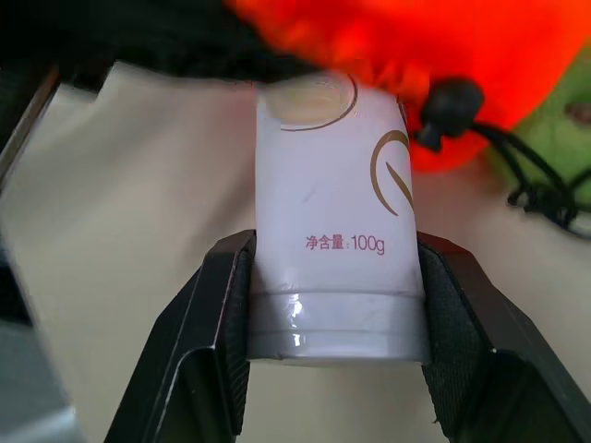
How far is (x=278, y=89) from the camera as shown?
0.095 m

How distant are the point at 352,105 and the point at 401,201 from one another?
2.6 cm

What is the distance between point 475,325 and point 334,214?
0.112 feet

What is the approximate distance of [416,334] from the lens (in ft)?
0.239

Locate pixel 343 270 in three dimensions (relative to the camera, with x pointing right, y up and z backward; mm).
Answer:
(10, -10, -74)

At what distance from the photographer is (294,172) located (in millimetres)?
88

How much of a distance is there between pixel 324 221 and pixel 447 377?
39mm

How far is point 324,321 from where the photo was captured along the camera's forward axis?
7.0 cm

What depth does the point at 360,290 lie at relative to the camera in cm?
7.2

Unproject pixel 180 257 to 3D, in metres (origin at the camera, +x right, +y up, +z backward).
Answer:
(-0.046, -0.015, -0.151)

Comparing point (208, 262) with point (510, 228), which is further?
point (510, 228)

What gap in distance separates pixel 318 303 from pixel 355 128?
0.043 meters

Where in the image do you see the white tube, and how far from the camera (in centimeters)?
(328, 194), 8.3 centimeters

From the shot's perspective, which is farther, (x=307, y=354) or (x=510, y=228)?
(x=510, y=228)

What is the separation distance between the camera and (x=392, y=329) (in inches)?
2.77

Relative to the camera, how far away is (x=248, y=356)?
7.6cm

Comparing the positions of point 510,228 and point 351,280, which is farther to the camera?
point 510,228

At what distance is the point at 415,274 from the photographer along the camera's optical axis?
78 mm
